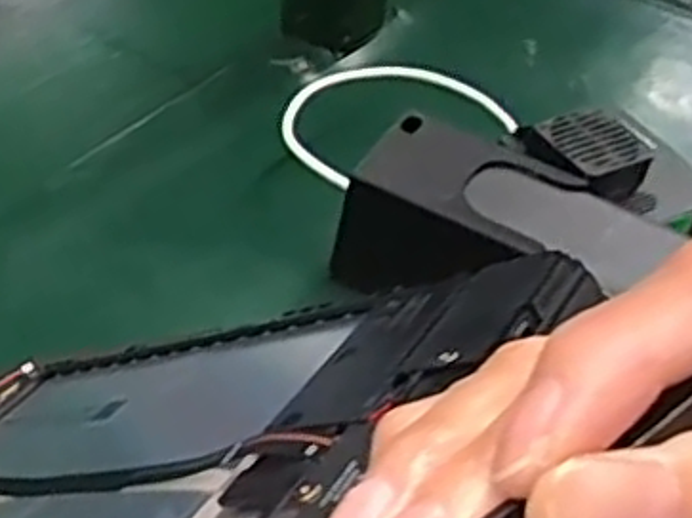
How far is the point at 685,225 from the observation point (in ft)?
1.592

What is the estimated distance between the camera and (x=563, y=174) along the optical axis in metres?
0.453

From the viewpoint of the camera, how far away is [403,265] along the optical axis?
44.3 cm

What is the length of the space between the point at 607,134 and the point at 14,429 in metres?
0.298

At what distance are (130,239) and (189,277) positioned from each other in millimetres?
30

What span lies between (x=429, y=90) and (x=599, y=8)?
23.3 centimetres

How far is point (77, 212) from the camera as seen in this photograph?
0.463m

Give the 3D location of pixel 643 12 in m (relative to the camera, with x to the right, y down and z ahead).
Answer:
(0.179, -0.149, 0.681)

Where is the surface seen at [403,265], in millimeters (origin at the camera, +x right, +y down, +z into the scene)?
(22, 3, 443)

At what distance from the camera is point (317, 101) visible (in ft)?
1.610

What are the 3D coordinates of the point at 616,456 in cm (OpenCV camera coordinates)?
(3.0, 2.2, 12.5)

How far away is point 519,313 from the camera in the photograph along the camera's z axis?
19.8 cm

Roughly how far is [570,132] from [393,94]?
0.081 metres

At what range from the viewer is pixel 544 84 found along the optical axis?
601 millimetres

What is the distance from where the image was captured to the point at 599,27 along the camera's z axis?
70.9 centimetres

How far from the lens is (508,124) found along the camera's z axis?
51.3cm

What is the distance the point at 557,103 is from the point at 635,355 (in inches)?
19.10
